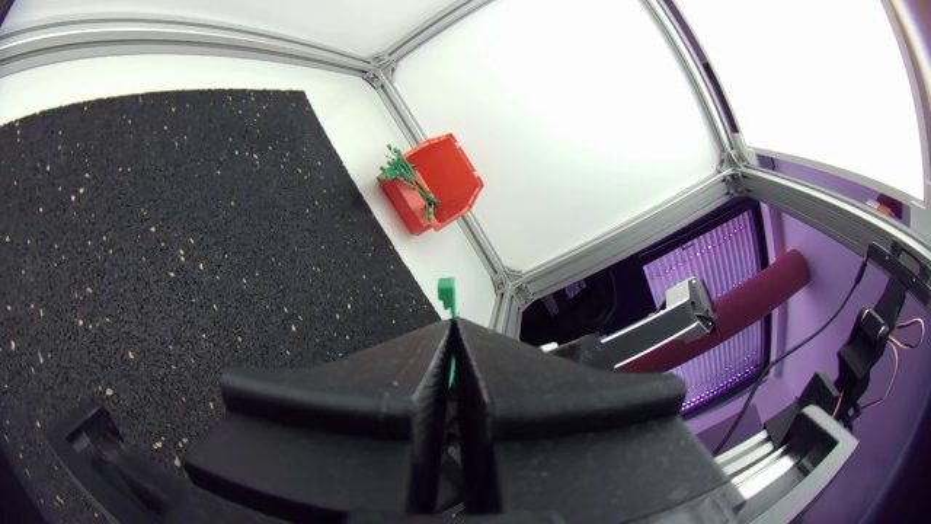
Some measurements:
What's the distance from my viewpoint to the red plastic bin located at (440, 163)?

approximately 73.7 cm

